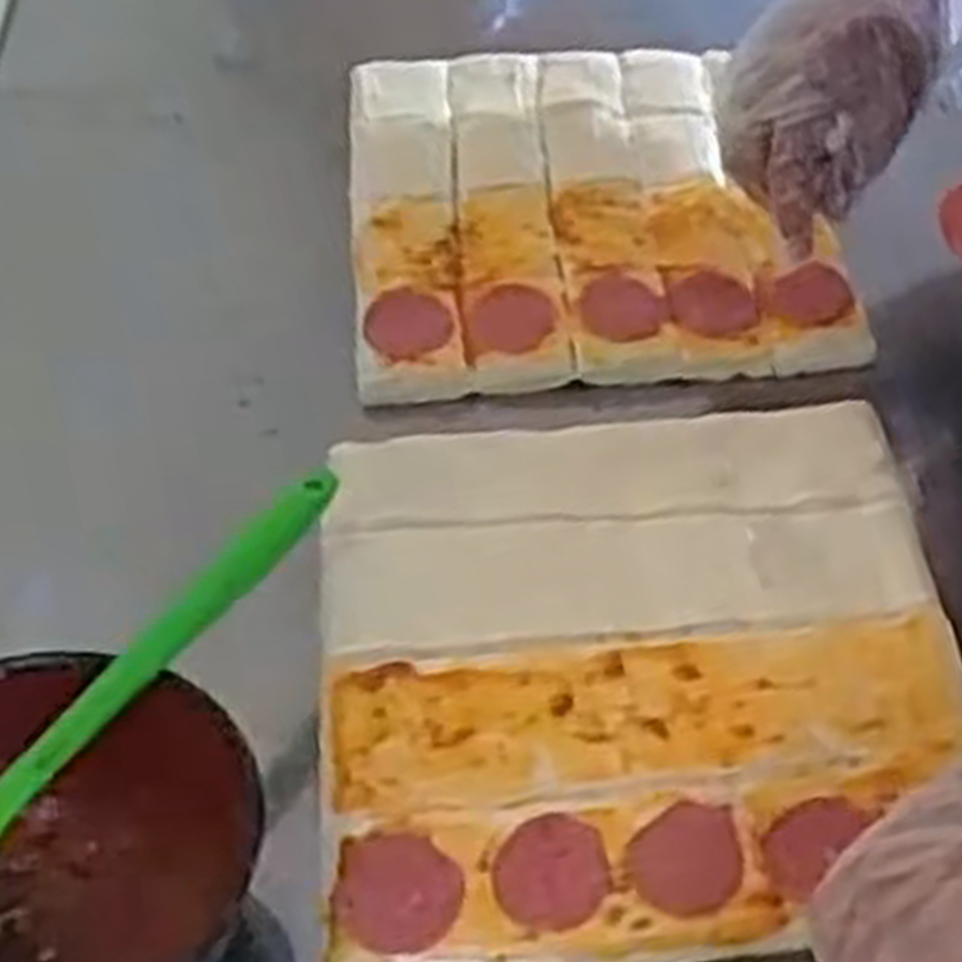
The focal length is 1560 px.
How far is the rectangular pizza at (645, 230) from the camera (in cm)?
81.7
